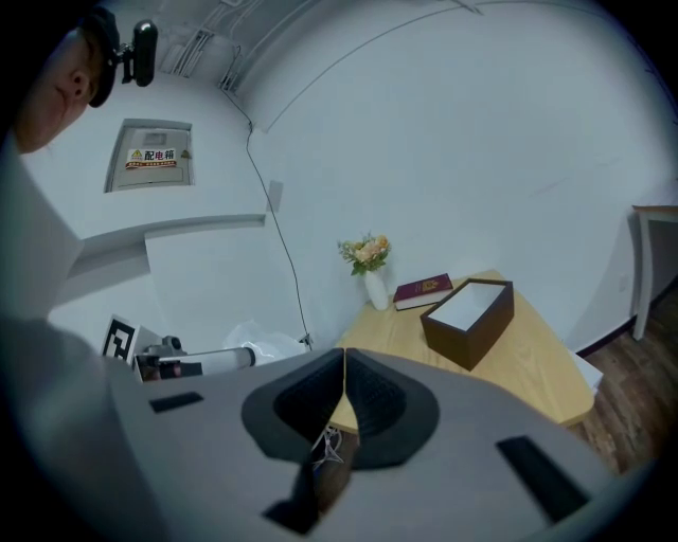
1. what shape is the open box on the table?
rectangular
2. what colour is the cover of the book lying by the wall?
dark red
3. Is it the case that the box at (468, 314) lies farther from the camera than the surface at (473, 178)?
No.
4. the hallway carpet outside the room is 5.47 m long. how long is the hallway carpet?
the hallway carpet is 5.47 m long.
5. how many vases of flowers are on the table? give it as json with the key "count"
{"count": 1}
